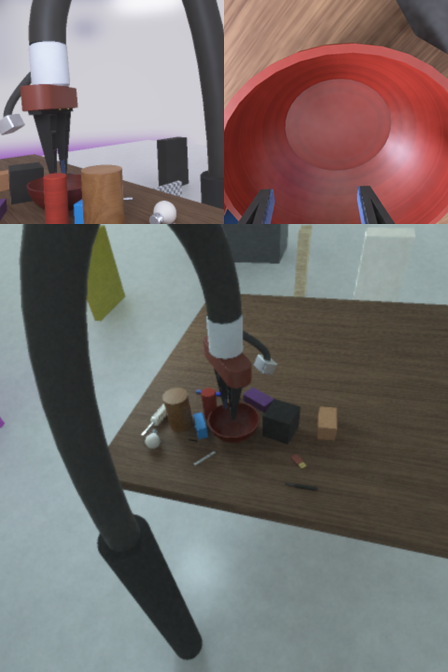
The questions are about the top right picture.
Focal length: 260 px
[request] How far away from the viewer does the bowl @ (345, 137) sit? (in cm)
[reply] 14.6
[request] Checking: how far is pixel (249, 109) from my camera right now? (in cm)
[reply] 11.2
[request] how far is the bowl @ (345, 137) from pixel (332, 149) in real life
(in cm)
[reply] 1.1
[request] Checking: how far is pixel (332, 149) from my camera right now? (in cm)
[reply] 14.9
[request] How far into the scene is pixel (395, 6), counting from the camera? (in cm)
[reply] 12.0
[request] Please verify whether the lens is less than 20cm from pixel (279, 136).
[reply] Yes.
